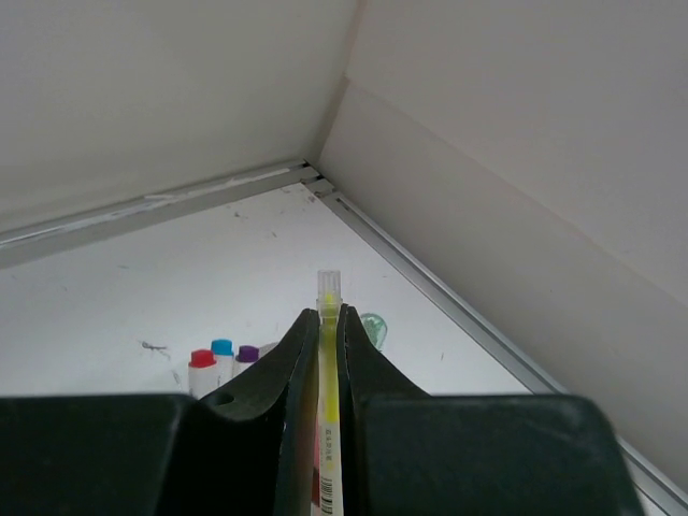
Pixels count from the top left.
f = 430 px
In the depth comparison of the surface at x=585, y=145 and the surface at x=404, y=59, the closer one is the surface at x=585, y=145.
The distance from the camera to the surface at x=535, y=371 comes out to 17.9 inches.
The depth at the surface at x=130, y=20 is 12.2 inches.
